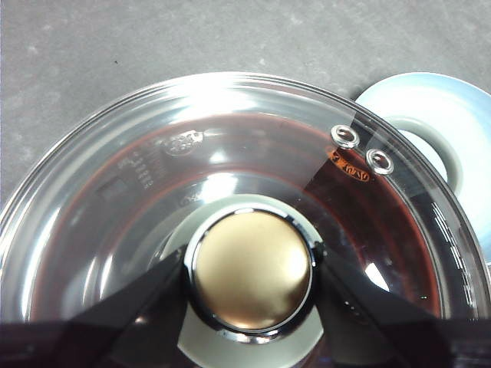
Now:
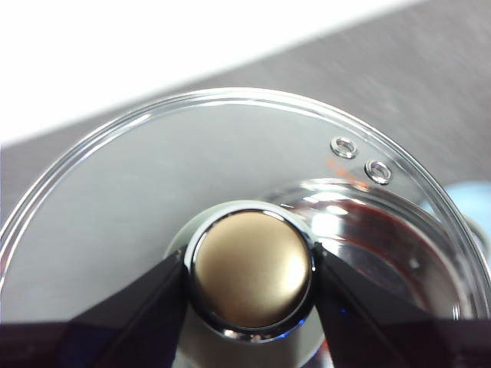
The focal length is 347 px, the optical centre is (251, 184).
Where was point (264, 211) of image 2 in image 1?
moved
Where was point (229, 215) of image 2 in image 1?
moved
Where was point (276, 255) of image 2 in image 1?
moved
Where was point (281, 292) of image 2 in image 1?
moved
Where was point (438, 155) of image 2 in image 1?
[356, 31]
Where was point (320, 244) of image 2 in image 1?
moved
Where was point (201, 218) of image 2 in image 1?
moved
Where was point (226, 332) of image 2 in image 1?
moved
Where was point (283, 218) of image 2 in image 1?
moved
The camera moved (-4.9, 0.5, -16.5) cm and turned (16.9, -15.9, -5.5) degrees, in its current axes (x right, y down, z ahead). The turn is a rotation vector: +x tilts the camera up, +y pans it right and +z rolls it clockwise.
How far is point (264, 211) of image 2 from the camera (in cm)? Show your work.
Same point in image 1: it moved, so can't triangulate
Depth: about 11.7 cm
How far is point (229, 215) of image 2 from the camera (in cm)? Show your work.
Same point in image 1: it moved, so can't triangulate
Depth: about 11.6 cm
